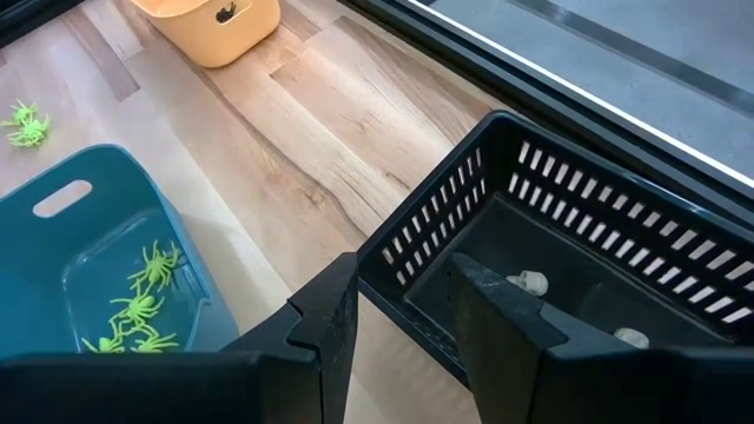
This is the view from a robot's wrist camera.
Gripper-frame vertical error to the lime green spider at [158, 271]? down: 6.2 centimetres
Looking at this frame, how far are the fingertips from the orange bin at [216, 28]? approx. 27.8 centimetres
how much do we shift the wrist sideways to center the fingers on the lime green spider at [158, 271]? left: 14.3 centimetres
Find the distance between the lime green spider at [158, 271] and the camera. approx. 23.4 centimetres
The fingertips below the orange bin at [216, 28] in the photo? yes
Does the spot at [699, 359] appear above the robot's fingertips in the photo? no
